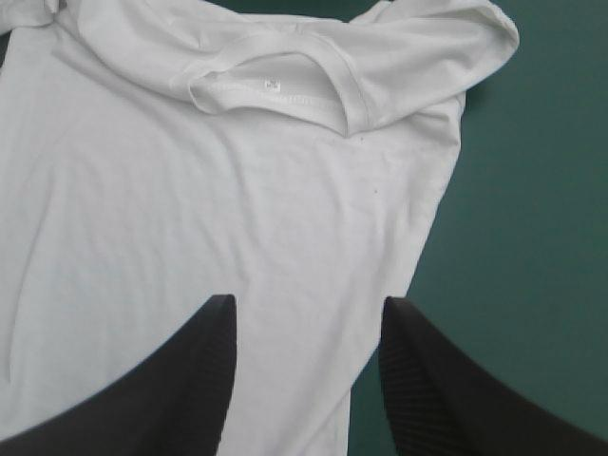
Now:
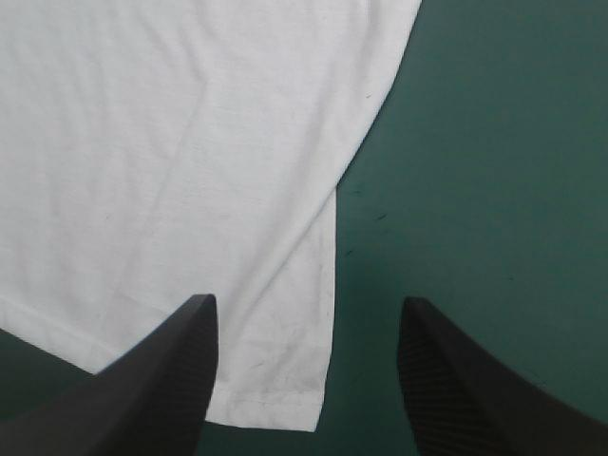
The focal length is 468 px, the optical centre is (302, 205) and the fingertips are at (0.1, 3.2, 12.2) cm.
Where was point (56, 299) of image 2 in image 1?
out of view
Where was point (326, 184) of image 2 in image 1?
[342, 386]
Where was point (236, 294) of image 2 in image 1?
out of view
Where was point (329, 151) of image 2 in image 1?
[346, 355]
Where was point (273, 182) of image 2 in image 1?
[298, 378]
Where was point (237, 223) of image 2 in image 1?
[265, 412]
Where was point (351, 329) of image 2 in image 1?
out of view
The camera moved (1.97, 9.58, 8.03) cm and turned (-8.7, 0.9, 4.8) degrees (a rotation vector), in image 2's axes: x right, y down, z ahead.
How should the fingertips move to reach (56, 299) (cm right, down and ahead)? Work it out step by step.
In image 1: out of view, so can't triangulate
Depth by eye ~ 31.9 cm
Right of the camera ~ -16.6 cm
Down from the camera ~ 6.3 cm
From the fingertips = (right, down, depth) - fingertips = (-16.6, 6.3, 31.9) - (0.1, 3.2, 12.2) = (-16.7, 3.1, 19.7) cm
Would closing now pinch that exact spot? no
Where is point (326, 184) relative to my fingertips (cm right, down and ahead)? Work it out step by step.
In image 1: (342, 386)
Lens distortion: small
Without the rotation = (342, 386) rotated by (8.7, -0.9, -4.8) degrees = (344, 305)
Parallax in y = 305 - 184 = 121 px
Pixels from centre = 305 - 205 = 100 px
Depth = (focal length * move down - pixels from centre * move ahead) / parallax = (468 * 9.58 - 100 * 8.03) / 121 = (4483.44 - 803) / 121 = 3680.44 / 121 = 30.4 cm
Right of the camera = (x - centre x) * depth / focal length = (326 - 302) * 30.4 / 468 = 1.6 cm
Down from the camera = (y - centre y) * depth / focal length = (184 - 205) * 30.4 / 468 = -1.4 cm
From the fingertips = (right, down, depth) - fingertips = (1.6, -1.4, 30.4) - (0.1, 3.2, 12.2) = (1.5, -4.6, 18.2) cm
Would closing now pinch that exact spot? no
